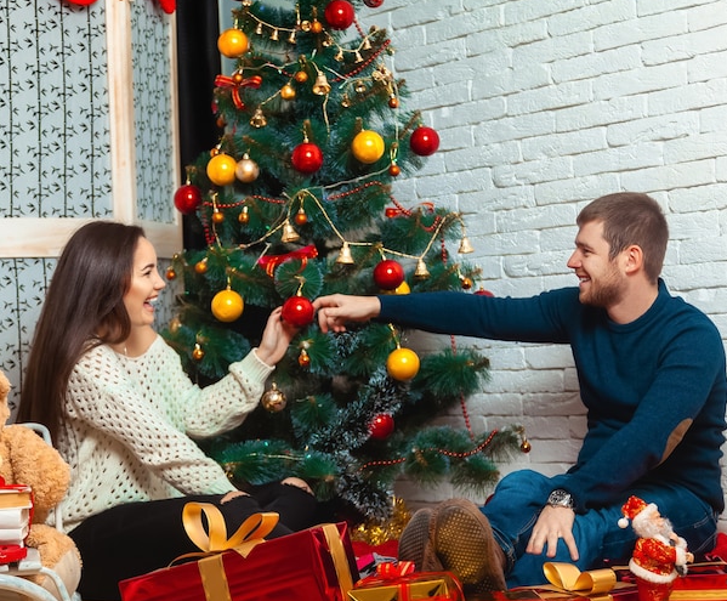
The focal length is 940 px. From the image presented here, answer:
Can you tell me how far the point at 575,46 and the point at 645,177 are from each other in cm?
50

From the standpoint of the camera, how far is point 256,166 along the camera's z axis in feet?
8.87

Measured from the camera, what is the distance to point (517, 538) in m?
2.12

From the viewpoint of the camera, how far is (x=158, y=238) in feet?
11.3

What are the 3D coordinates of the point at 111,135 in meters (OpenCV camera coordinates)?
(-0.86, -0.56, 3.21)

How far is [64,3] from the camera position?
3.07 metres

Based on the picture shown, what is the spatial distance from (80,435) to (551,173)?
1.74 m

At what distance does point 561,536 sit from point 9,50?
2.17 metres

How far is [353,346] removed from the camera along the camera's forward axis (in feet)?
8.91

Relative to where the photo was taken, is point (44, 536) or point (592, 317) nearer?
point (44, 536)

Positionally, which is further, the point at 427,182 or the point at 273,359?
the point at 427,182

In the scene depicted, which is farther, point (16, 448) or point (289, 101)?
point (289, 101)

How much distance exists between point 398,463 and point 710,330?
3.23ft

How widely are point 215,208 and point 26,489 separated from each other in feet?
4.03

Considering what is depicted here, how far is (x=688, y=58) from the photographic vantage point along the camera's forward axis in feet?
9.41

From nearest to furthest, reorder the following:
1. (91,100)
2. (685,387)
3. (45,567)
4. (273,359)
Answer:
(45,567), (685,387), (273,359), (91,100)

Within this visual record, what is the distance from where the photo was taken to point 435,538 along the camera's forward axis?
6.59ft

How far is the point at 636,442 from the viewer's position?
2.15m

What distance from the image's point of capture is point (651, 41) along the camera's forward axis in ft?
9.64

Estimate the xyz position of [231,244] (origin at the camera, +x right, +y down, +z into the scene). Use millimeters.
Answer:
(-400, -169, 2847)

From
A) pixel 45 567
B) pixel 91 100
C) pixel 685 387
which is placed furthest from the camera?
pixel 91 100

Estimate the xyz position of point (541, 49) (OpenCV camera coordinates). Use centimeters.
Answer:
(60, -84, 316)

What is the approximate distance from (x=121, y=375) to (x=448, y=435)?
1.00 metres
